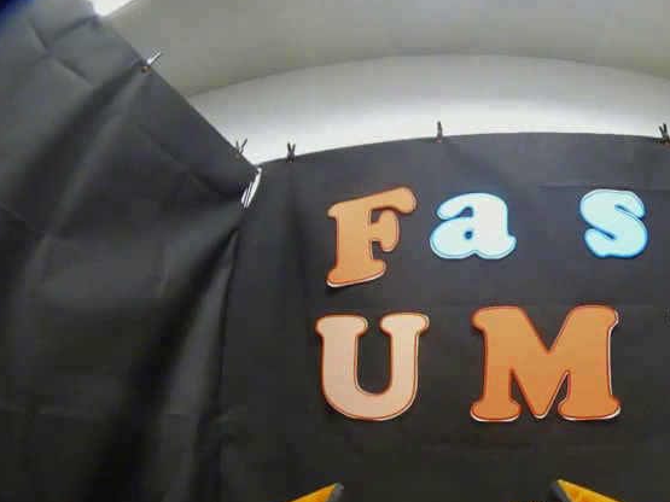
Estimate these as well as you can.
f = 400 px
| estimated depth of the surface at column 536, row 181 | 102 centimeters |
| est. distance the surface at column 190, row 494 to the surface at column 536, row 181 | 133 centimeters |
| far object the surface at column 442, row 202 vs the surface at column 595, row 488 | the surface at column 442, row 202 |
| estimated depth of the surface at column 510, row 331 | 78 centimeters |
| the surface at column 190, row 494 depth value | 75 centimeters |
| the surface at column 437, row 350 depth | 83 centimeters |
